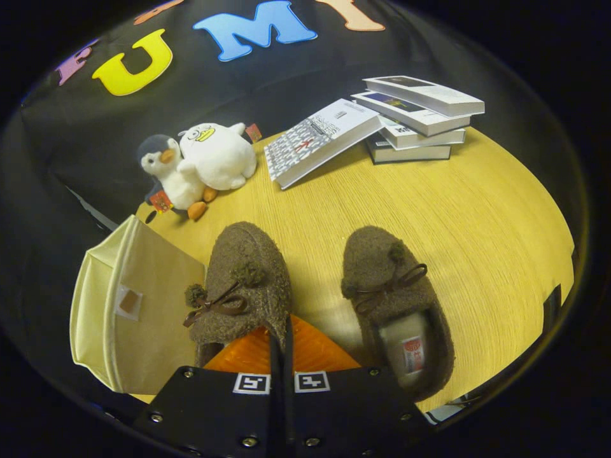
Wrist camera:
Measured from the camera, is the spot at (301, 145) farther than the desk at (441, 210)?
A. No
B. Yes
B
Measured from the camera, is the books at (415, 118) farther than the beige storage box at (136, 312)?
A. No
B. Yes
B
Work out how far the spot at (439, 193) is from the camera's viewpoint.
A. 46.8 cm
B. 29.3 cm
B
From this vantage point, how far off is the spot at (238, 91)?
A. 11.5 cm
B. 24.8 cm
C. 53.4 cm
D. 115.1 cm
C
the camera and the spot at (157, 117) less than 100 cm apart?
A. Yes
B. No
A
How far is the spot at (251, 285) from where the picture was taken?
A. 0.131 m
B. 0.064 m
A
